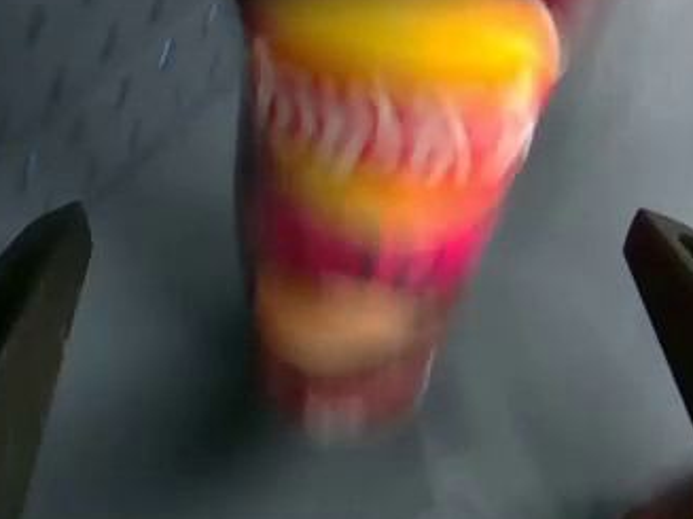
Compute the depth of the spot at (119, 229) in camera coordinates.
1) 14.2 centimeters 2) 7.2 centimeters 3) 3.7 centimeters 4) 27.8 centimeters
4
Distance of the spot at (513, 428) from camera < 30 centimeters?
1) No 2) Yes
2
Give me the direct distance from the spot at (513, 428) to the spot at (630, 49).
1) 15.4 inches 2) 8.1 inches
2
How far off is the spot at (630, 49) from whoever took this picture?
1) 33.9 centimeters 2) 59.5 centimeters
1
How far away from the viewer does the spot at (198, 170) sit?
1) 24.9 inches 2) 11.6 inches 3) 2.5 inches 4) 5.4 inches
2
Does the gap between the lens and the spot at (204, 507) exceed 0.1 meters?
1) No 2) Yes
2
